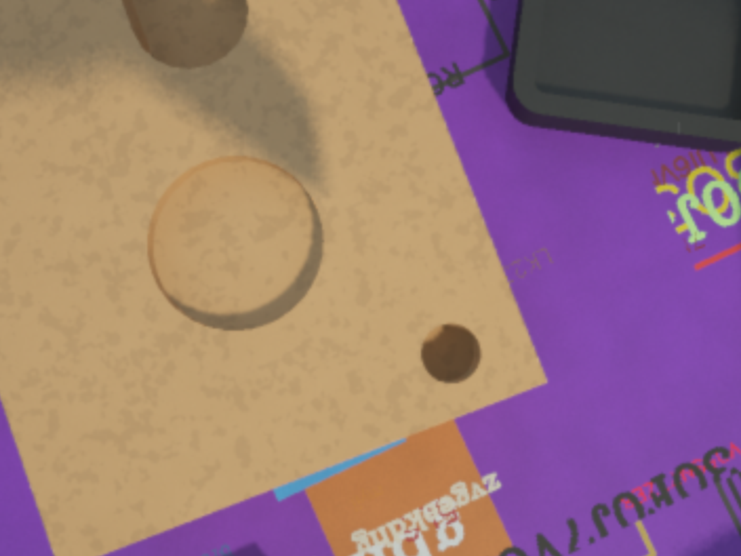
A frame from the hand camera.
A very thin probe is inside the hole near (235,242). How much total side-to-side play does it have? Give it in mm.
42
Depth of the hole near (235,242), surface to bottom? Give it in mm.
6
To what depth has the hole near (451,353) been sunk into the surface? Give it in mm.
14
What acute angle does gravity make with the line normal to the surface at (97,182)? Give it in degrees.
0
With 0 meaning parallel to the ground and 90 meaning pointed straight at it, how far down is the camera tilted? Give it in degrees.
86
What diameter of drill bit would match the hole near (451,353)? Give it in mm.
14
